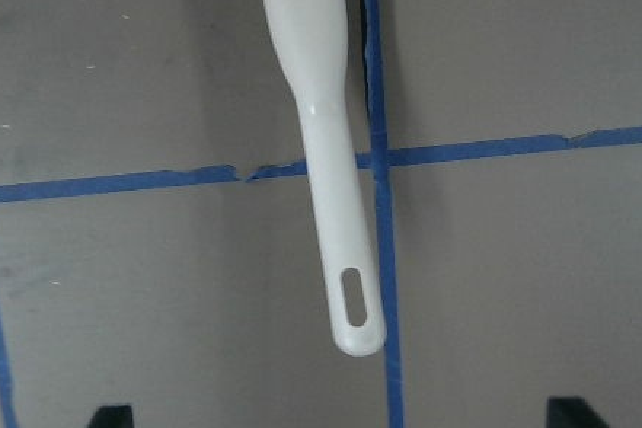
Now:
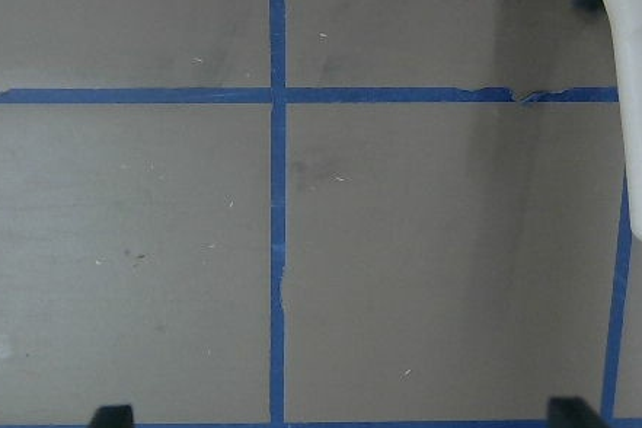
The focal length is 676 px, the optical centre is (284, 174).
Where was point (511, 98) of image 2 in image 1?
[234, 176]
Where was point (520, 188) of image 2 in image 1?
[262, 274]
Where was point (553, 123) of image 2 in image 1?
[288, 199]
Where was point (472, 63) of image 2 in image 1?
[183, 142]
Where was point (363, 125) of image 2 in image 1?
[70, 222]
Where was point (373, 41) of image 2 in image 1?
[65, 128]
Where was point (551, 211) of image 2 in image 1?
[301, 296]
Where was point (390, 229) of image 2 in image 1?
[122, 331]
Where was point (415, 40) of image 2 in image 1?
[113, 122]
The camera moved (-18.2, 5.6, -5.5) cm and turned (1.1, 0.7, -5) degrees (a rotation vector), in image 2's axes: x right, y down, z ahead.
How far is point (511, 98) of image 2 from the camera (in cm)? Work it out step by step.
Match in image 1: (234, 176)
Lens distortion: small
Without the rotation = (234, 176) rotated by (-1.1, -0.7, 5) degrees = (225, 184)
Parallax in x = 225 - 511 = -286 px
Pixels from centre = 225 - 284 = -59 px
Depth = (focal length * move right - pixels from centre * move ahead) / parallax = (676 * (-18.2) - (-59) * (-5.5)) / (-286) = (-12303.2 - 324.5) / (-286) = -12627.7 / (-286) = 44.2 cm
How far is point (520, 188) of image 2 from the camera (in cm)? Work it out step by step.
Match in image 1: (262, 274)
Lens distortion: small
Without the rotation = (262, 274) rotated by (-1.1, -0.7, 5) degrees = (244, 285)
Parallax in x = 244 - 520 = -276 px
Pixels from centre = 244 - 284 = -40 px
Depth = (focal length * move right - pixels from centre * move ahead) / parallax = (676 * (-18.2) - (-40) * (-5.5)) / (-276) = (-12303.2 - 220) / (-276) = -12523.2 / (-276) = 45.4 cm
